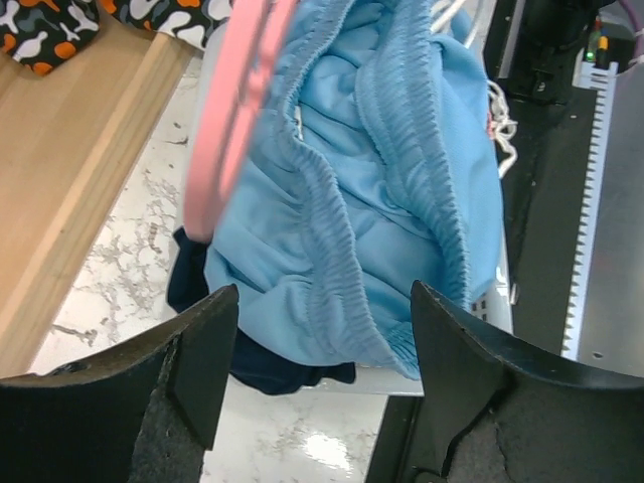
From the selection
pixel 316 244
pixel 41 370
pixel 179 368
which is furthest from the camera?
pixel 41 370

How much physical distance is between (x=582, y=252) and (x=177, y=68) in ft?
1.699

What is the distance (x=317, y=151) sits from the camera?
235mm

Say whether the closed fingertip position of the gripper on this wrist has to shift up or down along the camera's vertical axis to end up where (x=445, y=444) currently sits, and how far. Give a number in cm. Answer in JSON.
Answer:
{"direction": "down", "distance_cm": 3.5}

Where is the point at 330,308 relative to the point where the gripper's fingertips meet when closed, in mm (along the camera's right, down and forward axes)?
(3, 17, 67)

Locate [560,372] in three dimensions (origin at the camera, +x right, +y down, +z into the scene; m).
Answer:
(0.040, 0.022, 0.067)

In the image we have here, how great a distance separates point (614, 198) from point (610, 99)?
12.7 cm

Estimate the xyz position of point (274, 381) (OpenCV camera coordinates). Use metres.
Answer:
(-0.034, 0.089, 0.252)

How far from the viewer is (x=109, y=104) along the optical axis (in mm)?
504

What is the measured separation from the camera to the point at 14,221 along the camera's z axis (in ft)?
1.509

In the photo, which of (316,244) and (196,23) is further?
(196,23)

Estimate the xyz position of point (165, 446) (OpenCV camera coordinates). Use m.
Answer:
(-0.034, 0.043, 0.083)

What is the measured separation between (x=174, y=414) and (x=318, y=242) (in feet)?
0.518

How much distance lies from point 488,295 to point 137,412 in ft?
0.917

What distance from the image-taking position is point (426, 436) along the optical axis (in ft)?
1.177

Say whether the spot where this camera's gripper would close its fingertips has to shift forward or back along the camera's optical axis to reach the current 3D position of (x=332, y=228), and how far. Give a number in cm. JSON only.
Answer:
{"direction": "forward", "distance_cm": 8.0}

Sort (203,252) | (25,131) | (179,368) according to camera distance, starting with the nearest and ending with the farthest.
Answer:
(179,368)
(203,252)
(25,131)

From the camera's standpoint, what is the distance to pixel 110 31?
1.776 ft

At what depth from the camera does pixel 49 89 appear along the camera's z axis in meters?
0.519

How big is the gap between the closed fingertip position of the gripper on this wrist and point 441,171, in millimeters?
108

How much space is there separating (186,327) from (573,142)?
475 mm

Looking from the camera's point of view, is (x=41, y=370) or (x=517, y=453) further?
(x=41, y=370)

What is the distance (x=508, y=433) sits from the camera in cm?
6.8

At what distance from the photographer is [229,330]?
13.5 centimetres

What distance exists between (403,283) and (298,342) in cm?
7.6

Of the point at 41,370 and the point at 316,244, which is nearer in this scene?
the point at 316,244

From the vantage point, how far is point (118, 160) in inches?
17.63
